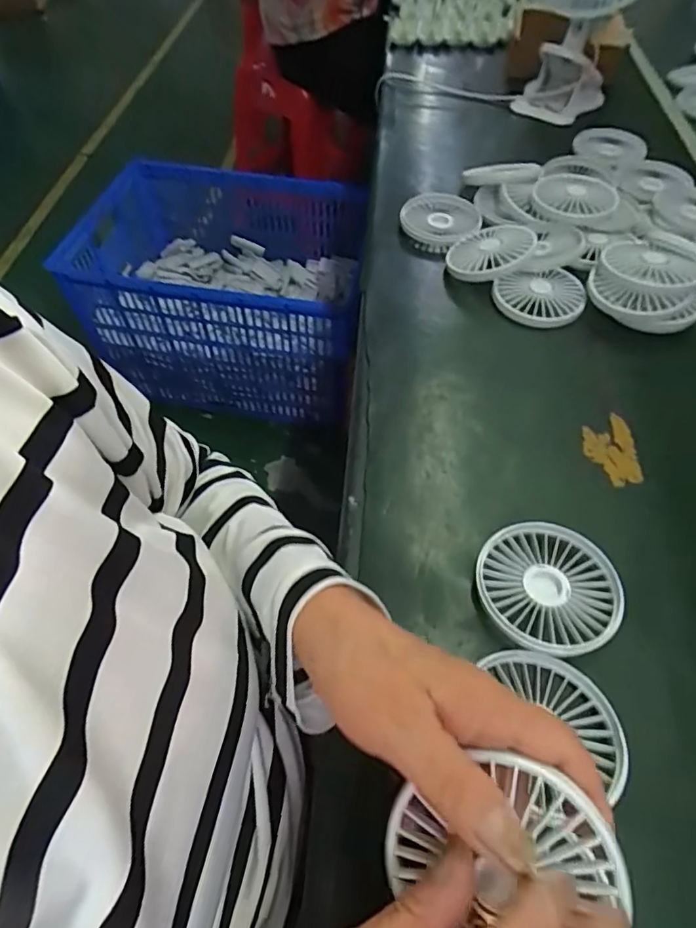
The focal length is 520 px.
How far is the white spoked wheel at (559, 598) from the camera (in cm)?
33.7
